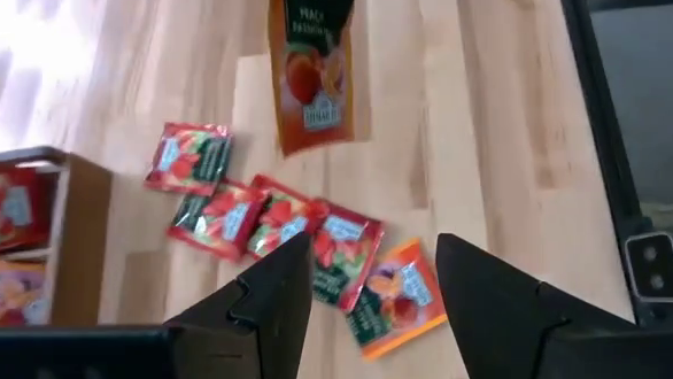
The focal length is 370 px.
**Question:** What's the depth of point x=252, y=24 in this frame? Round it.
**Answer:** 15 inches.

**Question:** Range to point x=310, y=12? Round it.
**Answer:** 7 inches.

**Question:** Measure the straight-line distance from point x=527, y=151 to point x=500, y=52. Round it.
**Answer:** 4 inches.

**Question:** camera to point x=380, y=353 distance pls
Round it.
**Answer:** 11 inches.

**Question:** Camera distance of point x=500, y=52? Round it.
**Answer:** 13 inches.

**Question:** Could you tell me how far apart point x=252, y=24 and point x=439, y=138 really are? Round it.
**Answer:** 9 inches.

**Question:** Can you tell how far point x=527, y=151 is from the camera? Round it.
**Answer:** 12 inches.

